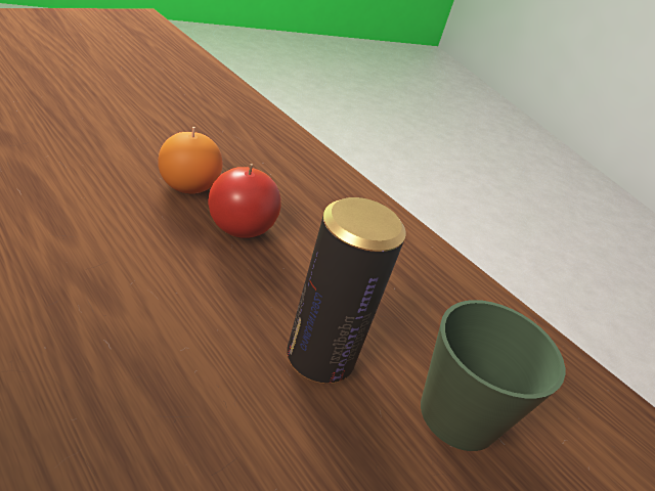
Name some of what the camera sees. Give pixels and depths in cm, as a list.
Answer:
- cup (495, 360): 41.6 cm
- can (343, 287): 34.8 cm

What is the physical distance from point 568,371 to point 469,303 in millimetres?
150

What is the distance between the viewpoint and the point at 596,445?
1.389 ft

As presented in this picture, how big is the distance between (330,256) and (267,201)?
16.4cm

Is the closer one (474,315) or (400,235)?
(400,235)

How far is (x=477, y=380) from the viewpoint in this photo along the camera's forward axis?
0.34 metres

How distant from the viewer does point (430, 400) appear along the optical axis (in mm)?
390

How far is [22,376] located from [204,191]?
0.26 metres

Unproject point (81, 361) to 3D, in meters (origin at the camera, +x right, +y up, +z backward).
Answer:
(-0.168, -0.079, -0.375)

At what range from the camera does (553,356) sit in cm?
37.8

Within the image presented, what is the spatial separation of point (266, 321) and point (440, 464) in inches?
6.52

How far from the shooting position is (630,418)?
1.488 feet

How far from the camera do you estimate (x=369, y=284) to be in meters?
0.35

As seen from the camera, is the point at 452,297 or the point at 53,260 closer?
the point at 53,260

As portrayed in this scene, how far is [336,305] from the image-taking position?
14.09 inches

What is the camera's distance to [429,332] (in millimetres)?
478

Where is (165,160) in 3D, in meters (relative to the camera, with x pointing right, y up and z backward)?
(-0.154, 0.081, -0.524)

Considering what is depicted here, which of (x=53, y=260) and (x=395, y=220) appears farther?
(x=53, y=260)
